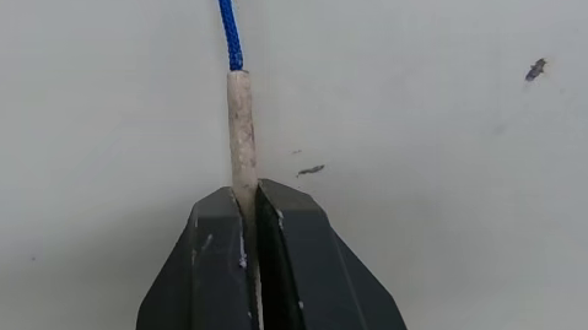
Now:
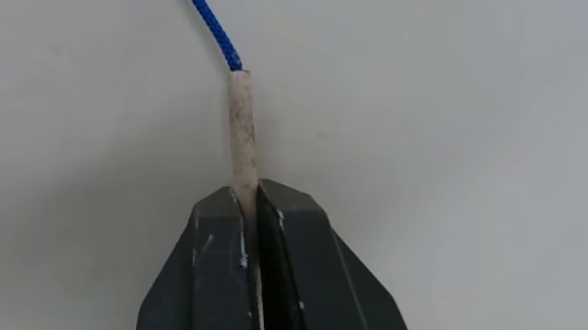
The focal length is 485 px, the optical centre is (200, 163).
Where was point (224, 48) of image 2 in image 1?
moved
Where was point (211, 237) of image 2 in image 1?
on the gripper
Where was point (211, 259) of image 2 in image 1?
on the gripper
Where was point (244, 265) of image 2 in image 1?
on the gripper
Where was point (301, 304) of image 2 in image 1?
on the gripper
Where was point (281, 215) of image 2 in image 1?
on the gripper
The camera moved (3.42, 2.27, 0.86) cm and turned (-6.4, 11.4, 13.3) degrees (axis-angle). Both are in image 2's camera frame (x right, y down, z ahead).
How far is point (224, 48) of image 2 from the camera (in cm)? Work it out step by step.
Same point in image 1: it moved, so can't triangulate
Depth by eye ≈ 10.2 cm
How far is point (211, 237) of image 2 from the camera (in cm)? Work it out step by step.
Same point in image 1: it moves with the camera, so can't triangulate
Depth by eye ≈ 7.1 cm
